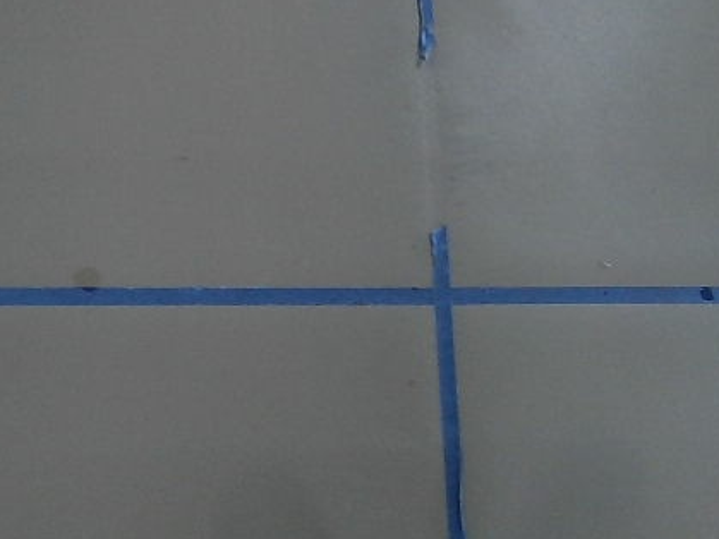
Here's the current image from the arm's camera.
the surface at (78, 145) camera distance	44 centimetres
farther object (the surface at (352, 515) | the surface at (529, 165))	the surface at (529, 165)
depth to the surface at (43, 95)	45 centimetres
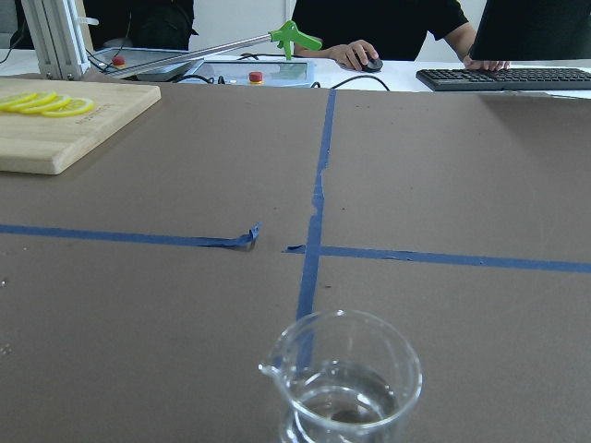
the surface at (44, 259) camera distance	29 centimetres
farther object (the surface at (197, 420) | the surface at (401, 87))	the surface at (401, 87)
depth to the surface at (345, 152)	44 centimetres
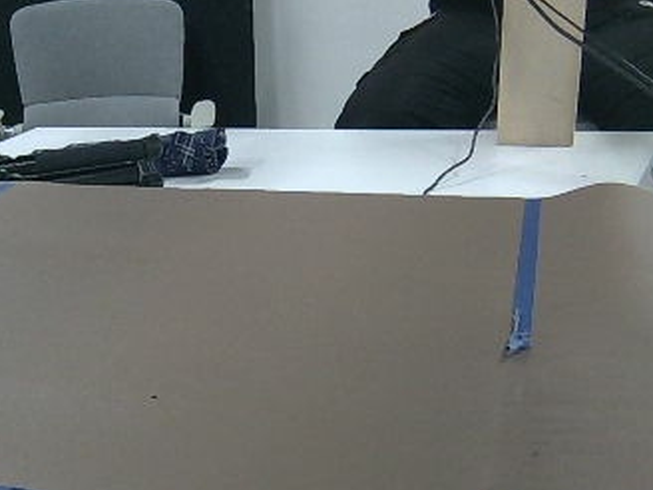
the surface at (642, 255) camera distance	54 centimetres
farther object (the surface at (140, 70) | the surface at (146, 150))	the surface at (140, 70)
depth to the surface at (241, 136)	137 centimetres
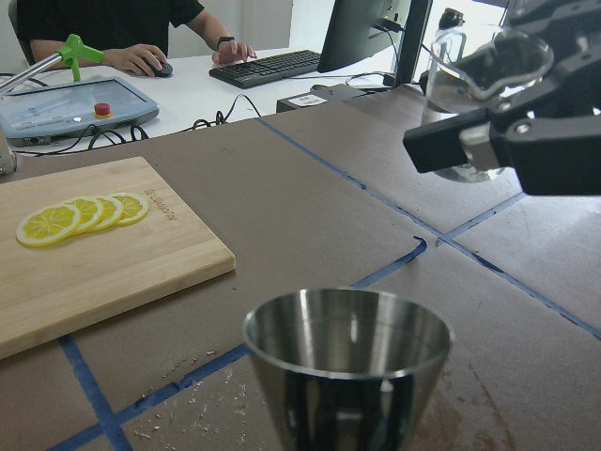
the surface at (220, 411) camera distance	31 centimetres
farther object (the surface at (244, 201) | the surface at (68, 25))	the surface at (68, 25)
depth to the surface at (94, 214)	44 centimetres
